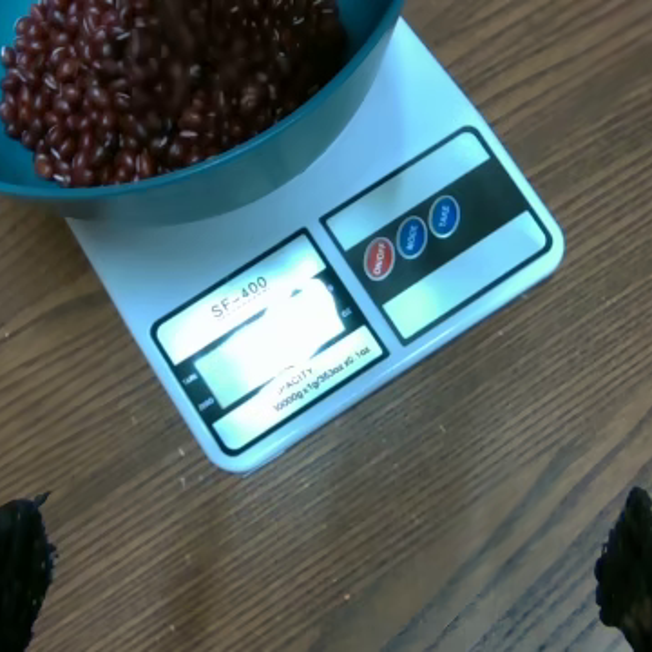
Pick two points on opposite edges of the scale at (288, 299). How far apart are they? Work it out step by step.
Real size: about 15.2 cm
Opposite edges: (145, 356), (495, 137)
Apparent size = sqrt((495 - 145)^2 + (356 - 137)^2) = 413 px
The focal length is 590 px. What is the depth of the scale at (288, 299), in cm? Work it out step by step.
Distance from the camera = focal length * real size / apparent size = 590 * 15.2 / 413 = 21.7 cm
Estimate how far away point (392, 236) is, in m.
0.215
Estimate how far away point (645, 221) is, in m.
0.229
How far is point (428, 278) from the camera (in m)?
0.213
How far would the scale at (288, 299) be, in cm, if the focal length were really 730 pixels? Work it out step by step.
Distance from the camera = focal length * real size / apparent size = 730 * 15.2 / 413 = 26.9 cm
